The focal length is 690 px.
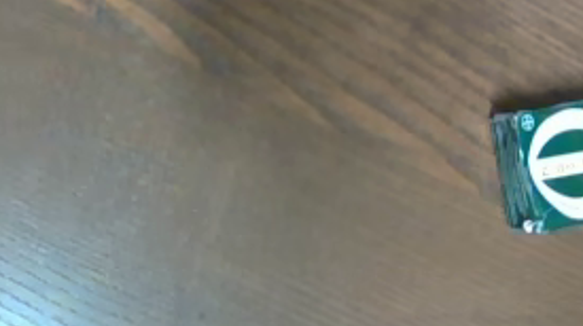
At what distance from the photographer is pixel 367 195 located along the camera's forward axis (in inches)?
14.24

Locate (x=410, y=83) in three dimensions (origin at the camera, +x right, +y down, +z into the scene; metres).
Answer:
(0.062, -0.043, 0.369)

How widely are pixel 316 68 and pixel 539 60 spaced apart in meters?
0.126

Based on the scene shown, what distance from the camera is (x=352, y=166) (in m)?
0.360

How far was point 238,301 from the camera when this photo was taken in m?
0.346

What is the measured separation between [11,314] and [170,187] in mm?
95

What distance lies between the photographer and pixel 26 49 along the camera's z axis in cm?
32.7

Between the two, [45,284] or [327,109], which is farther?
[327,109]

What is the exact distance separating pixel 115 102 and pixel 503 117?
0.200 meters

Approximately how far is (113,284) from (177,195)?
0.052m

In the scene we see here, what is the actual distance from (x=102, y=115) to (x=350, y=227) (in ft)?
0.451

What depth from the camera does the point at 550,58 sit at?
38.6cm

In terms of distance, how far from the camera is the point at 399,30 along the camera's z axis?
36.9 centimetres

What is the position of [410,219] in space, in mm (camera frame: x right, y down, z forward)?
(61, 29, 366)

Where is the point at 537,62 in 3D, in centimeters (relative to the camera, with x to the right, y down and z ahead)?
(13.5, -5.6, 38.5)

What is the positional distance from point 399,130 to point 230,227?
10.2 centimetres

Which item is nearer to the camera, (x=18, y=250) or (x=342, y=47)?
(x=18, y=250)

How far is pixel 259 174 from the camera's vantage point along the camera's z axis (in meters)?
0.350

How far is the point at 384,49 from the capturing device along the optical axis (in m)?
0.366

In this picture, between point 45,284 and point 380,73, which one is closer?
point 45,284

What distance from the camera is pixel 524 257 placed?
37.9cm
